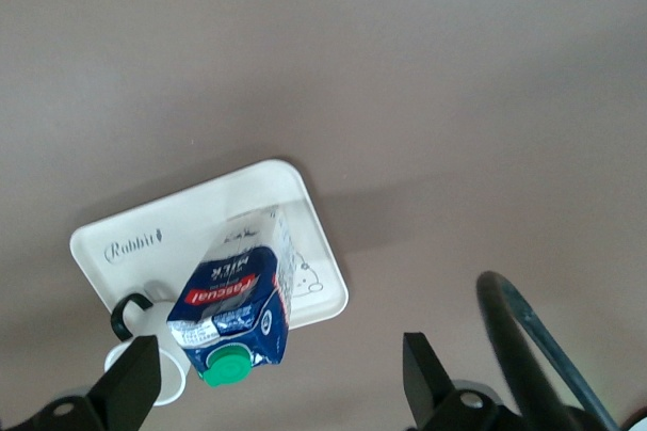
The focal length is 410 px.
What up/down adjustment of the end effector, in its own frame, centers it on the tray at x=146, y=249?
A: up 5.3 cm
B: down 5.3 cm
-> B
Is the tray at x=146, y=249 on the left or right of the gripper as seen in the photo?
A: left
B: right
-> A
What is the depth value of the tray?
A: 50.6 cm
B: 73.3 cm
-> A
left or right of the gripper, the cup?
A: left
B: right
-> A
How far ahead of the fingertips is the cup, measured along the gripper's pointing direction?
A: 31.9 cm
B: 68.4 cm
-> A
